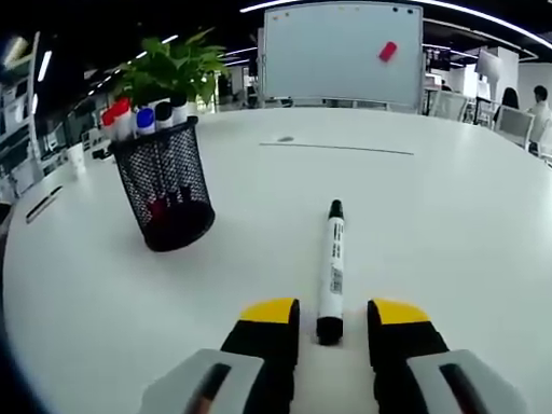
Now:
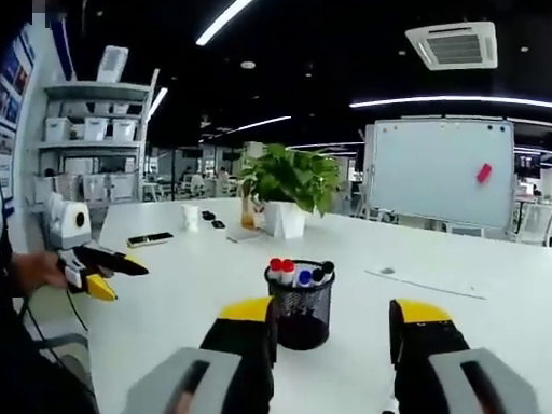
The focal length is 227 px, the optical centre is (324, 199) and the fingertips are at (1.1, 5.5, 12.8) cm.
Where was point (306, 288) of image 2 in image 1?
[152, 136]
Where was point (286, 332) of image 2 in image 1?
[160, 229]
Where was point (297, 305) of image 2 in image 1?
[159, 181]
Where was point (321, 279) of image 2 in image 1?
[170, 117]
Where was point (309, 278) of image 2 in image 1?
[152, 118]
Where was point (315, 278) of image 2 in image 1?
[160, 117]
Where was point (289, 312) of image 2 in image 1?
[152, 194]
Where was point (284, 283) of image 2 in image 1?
[122, 139]
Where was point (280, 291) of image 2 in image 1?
[124, 158]
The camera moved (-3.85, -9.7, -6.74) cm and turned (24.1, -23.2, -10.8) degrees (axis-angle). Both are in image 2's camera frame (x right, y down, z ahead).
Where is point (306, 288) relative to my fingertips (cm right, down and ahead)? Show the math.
Same point in image 1: (152, 136)
Lens distortion: too large to triangulate
Estimated depth ≈ 23.5 cm
Right of the camera ≈ -1.9 cm
Down from the camera ≈ 9.8 cm
Offset = (right, down, depth) - fingertips = (-1.9, 9.8, 23.5) - (1.1, 5.5, 12.8) = (-3.0, 4.3, 10.7) cm
Is that point where the fingertips would close? no
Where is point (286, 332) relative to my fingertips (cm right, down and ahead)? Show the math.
Same point in image 1: (160, 229)
Lens distortion: too large to triangulate
Estimated depth ≈ 24.5 cm
Right of the camera ≈ -4.8 cm
Down from the camera ≈ 16.6 cm
Offset = (right, down, depth) - fingertips = (-4.8, 16.6, 24.5) - (1.1, 5.5, 12.8) = (-5.9, 11.1, 11.7) cm
Is that point where the fingertips would close? no
